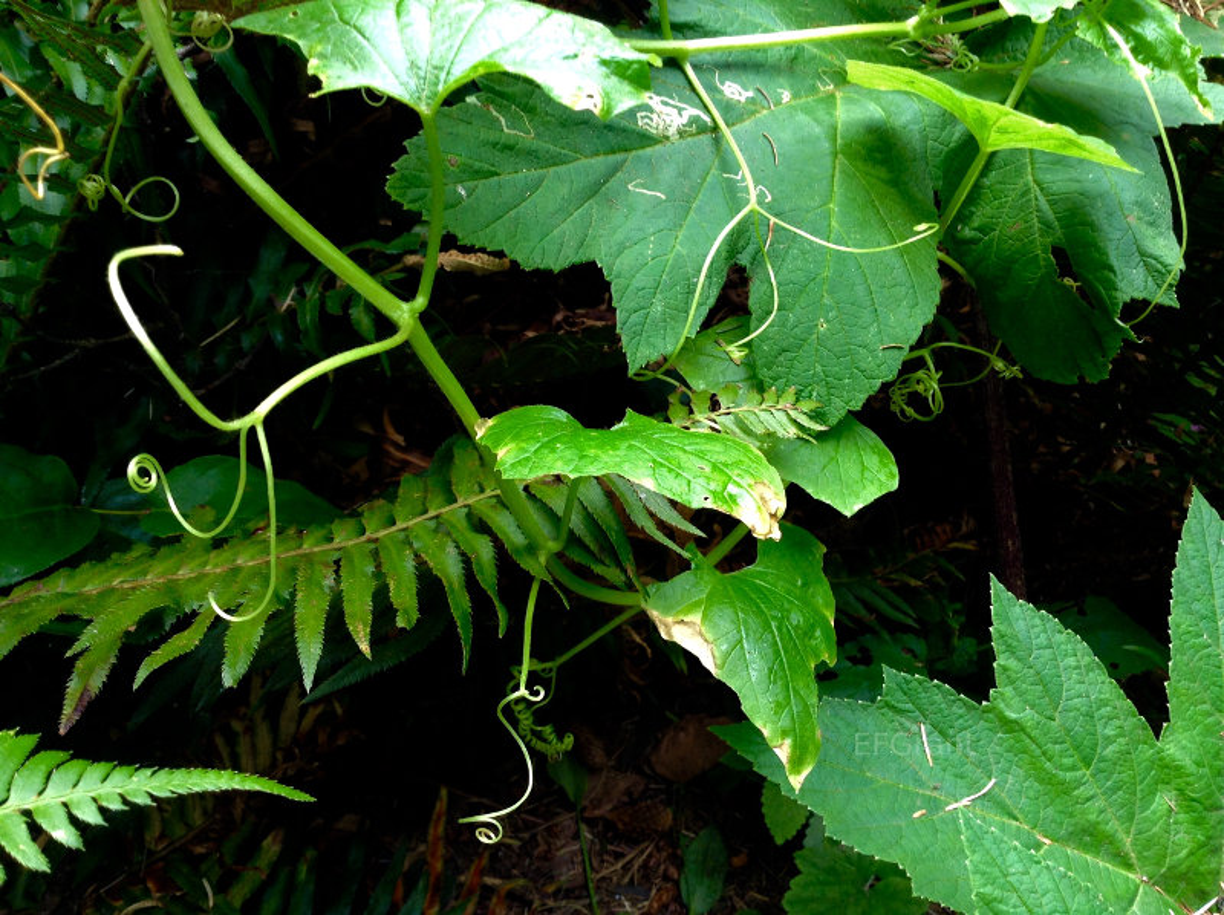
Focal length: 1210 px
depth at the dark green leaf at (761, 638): 39.1 cm.
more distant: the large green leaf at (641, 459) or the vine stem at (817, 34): The vine stem.
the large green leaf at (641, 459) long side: 8.9 cm.
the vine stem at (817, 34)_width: 0.4 cm.
